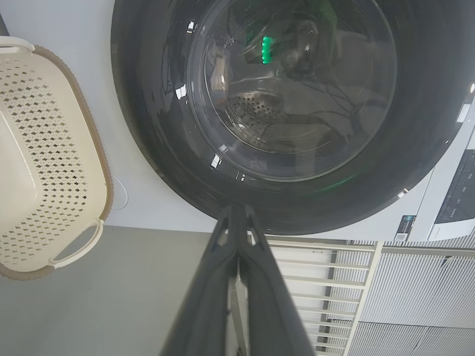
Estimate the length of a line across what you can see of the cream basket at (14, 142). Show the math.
True size ≈ 29.0 cm
Opposite edges: (14, 38), (14, 278)
Apparent size = 278 - 38 = 240 px
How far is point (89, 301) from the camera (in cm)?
55.1
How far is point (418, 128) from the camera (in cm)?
31.1
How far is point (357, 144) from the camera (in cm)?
35.7
